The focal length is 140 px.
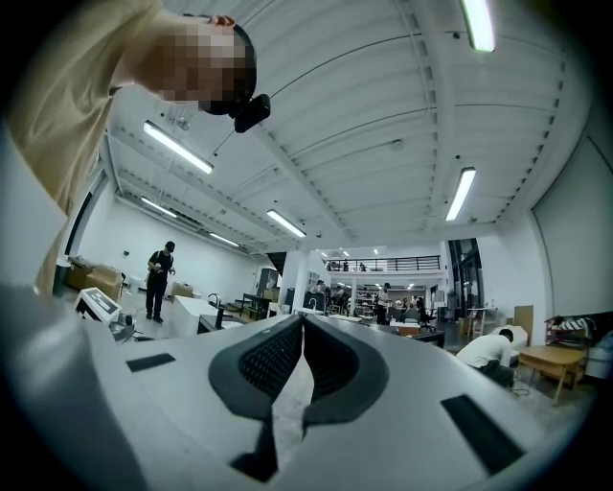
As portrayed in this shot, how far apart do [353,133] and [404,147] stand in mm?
672

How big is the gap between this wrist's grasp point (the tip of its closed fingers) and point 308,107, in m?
1.873

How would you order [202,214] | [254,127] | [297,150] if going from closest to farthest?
[254,127] < [297,150] < [202,214]

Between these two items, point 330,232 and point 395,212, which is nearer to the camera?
point 395,212

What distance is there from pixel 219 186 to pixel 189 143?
44.43 inches

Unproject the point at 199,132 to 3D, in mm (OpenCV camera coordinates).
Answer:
(-1566, -1594, 1524)

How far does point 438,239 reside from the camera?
115.90 inches

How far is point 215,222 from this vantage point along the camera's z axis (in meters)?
4.470

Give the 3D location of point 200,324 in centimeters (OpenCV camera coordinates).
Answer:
(-118.3, 91.3, 127.3)

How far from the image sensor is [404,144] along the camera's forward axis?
1.391 m

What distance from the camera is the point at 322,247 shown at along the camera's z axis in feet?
15.516

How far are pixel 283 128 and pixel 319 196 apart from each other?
4.322ft

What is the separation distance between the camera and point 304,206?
3069 millimetres

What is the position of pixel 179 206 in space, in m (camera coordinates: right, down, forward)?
(-3.902, -1.090, 3.536)

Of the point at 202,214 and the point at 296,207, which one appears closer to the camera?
the point at 296,207

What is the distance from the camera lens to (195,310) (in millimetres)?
2102

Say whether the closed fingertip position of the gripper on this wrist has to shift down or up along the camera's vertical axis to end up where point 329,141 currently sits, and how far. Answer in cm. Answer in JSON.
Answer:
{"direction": "up", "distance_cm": 131.9}

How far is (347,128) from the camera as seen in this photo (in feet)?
4.600

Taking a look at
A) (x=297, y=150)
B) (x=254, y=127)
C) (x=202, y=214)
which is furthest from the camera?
(x=202, y=214)

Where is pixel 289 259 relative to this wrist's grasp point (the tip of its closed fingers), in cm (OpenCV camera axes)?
(-59.1, 52.7, 478.1)

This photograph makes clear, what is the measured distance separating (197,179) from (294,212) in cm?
227.5

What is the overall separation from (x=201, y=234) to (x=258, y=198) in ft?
11.307

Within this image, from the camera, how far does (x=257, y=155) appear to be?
194.3cm

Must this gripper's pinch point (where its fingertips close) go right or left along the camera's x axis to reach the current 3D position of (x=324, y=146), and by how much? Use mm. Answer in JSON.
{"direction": "right", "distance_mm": 226}

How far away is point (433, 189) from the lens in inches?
71.52

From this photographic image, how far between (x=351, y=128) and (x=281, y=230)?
3493 mm

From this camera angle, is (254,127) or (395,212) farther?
(395,212)
